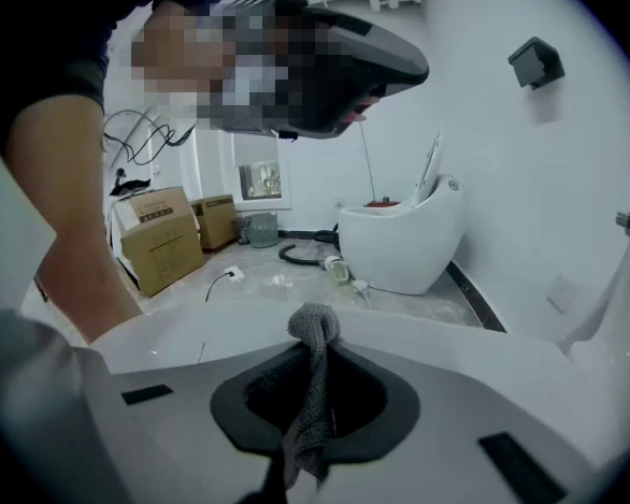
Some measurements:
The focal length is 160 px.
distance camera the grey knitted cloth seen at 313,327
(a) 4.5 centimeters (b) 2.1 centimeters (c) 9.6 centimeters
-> (c)
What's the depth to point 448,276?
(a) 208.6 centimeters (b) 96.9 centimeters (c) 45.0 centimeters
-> (b)
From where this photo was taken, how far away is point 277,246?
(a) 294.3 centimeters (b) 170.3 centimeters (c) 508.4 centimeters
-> (b)
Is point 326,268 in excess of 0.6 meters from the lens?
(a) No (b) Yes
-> (b)
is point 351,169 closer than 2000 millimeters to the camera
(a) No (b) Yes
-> (b)
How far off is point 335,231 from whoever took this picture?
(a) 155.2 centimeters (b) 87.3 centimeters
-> (a)
